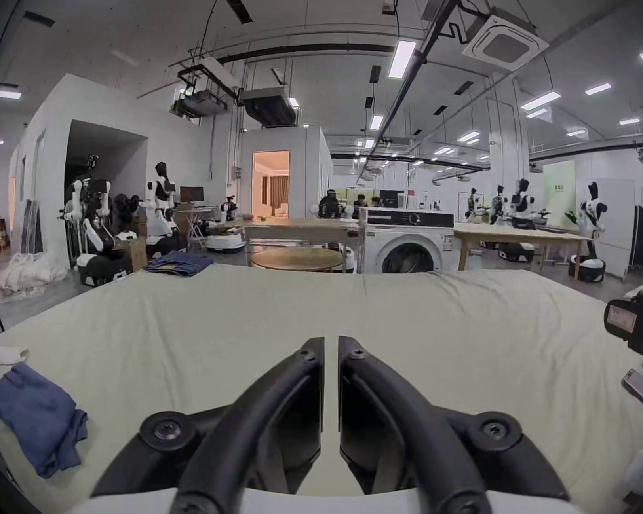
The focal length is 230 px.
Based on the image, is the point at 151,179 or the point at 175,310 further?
the point at 151,179

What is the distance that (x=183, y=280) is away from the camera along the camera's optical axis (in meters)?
0.771

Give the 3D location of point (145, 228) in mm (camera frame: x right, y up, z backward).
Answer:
(-3687, 519, -3778)

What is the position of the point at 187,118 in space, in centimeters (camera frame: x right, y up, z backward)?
(-379.8, 377.9, -477.9)

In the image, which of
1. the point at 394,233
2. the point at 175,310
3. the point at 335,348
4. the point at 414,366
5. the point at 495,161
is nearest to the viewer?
the point at 414,366

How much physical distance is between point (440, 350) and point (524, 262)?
4.430m

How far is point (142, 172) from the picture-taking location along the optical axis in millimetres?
3551

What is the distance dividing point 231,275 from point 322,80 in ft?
25.838

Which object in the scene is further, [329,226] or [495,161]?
[495,161]

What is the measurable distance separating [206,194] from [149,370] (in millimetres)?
6244

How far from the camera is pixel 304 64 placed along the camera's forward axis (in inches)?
197.08

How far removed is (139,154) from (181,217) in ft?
5.937

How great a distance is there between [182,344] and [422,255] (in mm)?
1374

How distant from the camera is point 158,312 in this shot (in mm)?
516

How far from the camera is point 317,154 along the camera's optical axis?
5962mm

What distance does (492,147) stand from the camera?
4957 mm

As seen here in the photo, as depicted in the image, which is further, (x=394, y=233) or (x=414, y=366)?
(x=394, y=233)

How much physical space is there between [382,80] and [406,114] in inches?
83.43

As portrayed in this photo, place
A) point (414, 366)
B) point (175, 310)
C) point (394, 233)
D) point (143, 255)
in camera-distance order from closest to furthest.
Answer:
point (414, 366), point (175, 310), point (394, 233), point (143, 255)

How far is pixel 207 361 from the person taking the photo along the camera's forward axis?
37.6 centimetres

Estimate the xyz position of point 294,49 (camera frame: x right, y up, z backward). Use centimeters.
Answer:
(-50.5, 358.4, -277.3)

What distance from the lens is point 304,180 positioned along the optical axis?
6.109 m

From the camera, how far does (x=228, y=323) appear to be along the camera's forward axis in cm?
52.7
